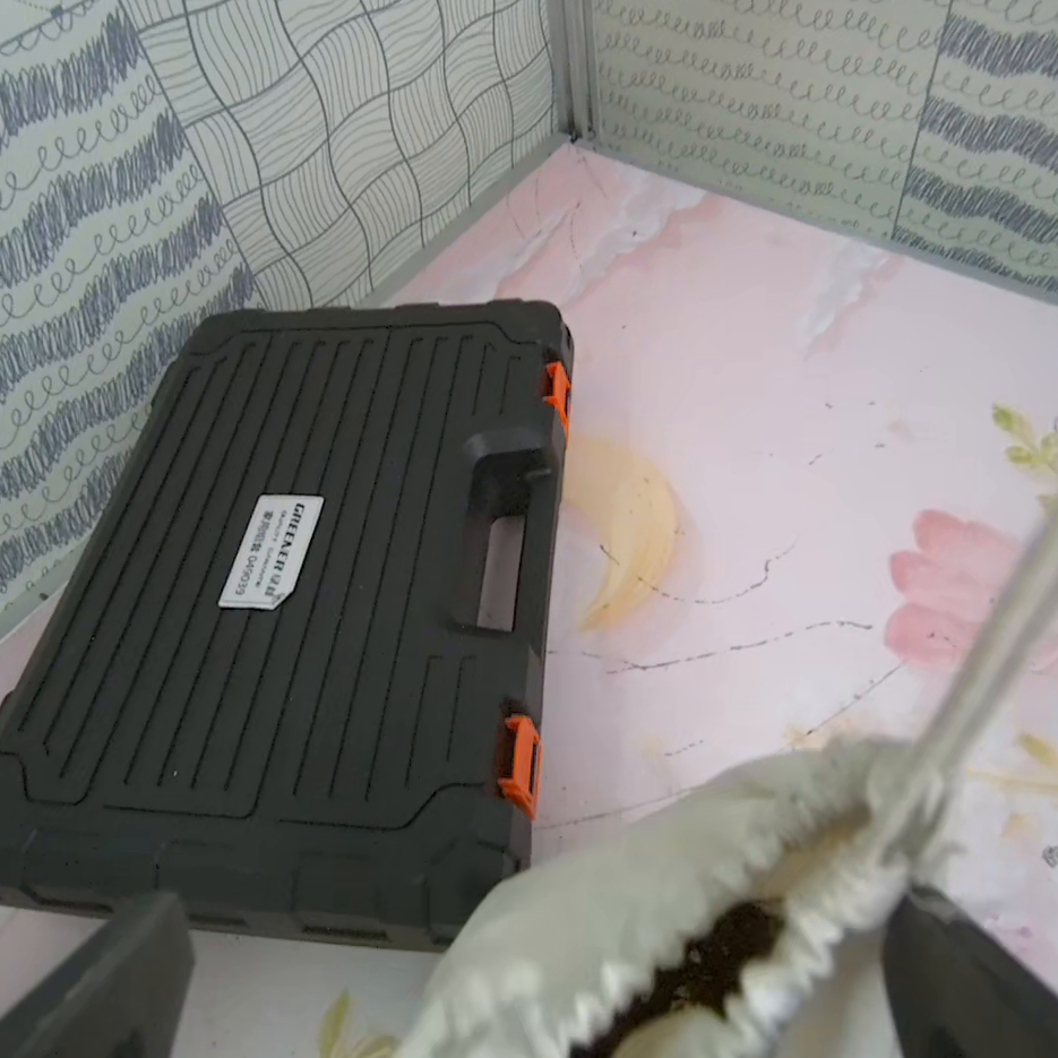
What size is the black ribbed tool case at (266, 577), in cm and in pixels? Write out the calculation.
Physical size ≈ 36.0 cm
Opposite edges: (232, 929), (292, 313)
Apparent size = √((292 - 232)² + (929 - 313)²) = 619 px
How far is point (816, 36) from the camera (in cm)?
61.6
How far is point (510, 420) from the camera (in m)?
0.458
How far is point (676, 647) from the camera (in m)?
0.447
